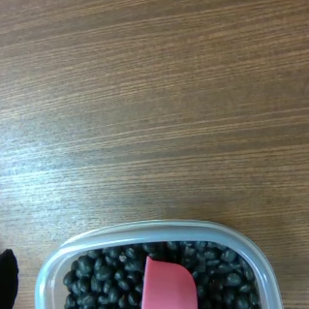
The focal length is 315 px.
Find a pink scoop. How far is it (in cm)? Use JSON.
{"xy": [168, 293], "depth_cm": 19.3}
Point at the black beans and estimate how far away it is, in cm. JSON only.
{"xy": [107, 277], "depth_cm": 21.3}
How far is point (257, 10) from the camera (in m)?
0.255
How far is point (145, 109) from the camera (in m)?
0.276
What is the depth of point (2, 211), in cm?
31.1
